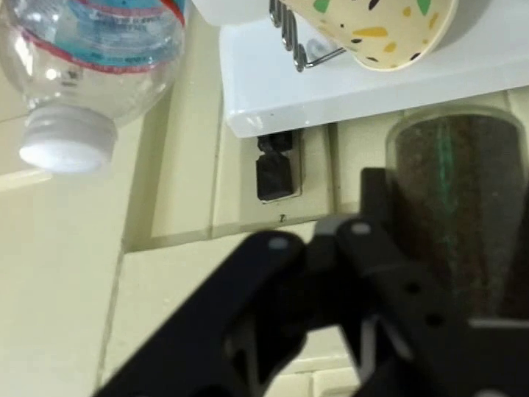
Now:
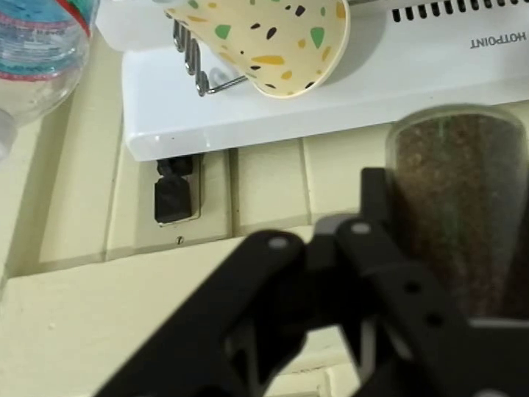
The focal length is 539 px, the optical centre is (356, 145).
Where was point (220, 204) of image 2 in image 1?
[321, 181]
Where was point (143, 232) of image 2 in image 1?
[246, 209]
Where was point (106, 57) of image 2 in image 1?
[203, 30]
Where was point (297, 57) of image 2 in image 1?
[402, 27]
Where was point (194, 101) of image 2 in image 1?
[292, 76]
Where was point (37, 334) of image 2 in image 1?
[154, 309]
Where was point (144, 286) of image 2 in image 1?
hidden
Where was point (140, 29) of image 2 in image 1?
[236, 1]
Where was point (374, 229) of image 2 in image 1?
on the gripper
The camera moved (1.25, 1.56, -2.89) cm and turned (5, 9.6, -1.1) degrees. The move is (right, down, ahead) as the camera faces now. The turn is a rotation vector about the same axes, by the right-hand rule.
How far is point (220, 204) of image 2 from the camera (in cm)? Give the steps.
In image 1: (321, 181)
Lens distortion: small
With the camera's turn undone = (321, 181) rotated by (-5, -9.6, 1.1) degrees = (226, 229)
Disparity in y = 229 − 204 = 25 px
Pixels from centre = 229 − 145 = 84 px
Depth = (focal length × move down − pixels from centre × move ahead) / disparity = (539 × 1.56 − 84 × (-2.89)) / 25 = (840.84 − (-242.76)) / 25 = 1083.6 / 25 = 43.3 cm
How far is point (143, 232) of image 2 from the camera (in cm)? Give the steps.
In image 1: (246, 209)
Lens distortion: small
With the camera's turn undone = (246, 209) rotated by (-5, -9.6, 1.1) degrees = (143, 259)
Disparity in y = 259 − 232 = 27 px
Pixels from centre = 259 − 145 = 114 px
Depth = (focal length × move down − pixels from centre × move ahead) / disparity = (539 × 1.56 − 114 × (-2.89)) / 27 = (840.84 − (-329.46)) / 27 = 1170.3 / 27 = 43.3 cm
